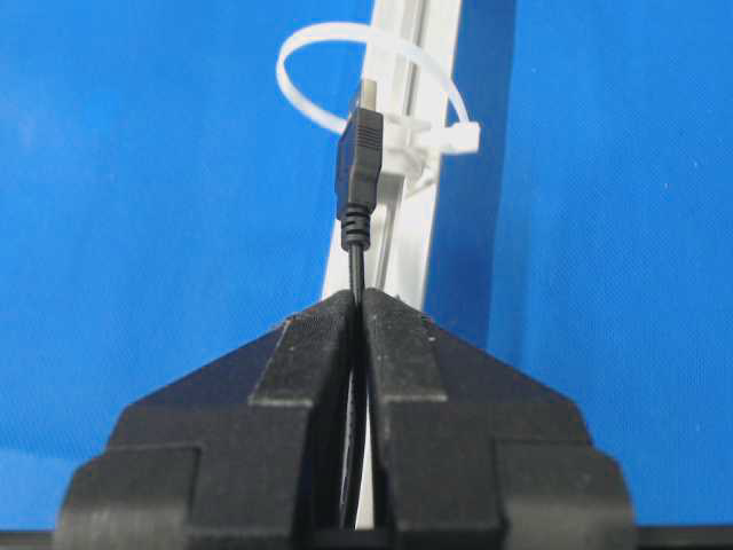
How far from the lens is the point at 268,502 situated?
0.08 m

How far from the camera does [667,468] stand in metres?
0.22

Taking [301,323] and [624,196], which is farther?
[624,196]

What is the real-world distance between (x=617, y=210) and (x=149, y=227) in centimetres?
15.9

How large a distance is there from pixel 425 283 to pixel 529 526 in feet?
0.47

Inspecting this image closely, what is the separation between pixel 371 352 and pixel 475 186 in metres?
0.16

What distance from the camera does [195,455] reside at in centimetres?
8.1

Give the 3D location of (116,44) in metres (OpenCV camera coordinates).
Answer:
(-0.093, -0.091, 0.280)

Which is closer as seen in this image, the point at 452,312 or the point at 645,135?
the point at 452,312

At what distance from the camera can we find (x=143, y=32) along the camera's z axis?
282mm

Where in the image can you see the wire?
[361,172]

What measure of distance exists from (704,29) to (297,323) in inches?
9.35

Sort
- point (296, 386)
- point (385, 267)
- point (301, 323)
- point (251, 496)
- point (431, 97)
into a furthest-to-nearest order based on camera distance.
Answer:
point (431, 97)
point (385, 267)
point (301, 323)
point (296, 386)
point (251, 496)

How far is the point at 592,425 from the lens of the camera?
226 millimetres

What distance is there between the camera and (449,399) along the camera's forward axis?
9.4 cm

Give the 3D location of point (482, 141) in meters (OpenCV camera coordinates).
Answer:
(0.043, -0.051, 0.264)

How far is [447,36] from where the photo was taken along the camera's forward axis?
246 millimetres

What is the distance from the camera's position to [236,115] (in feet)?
0.88
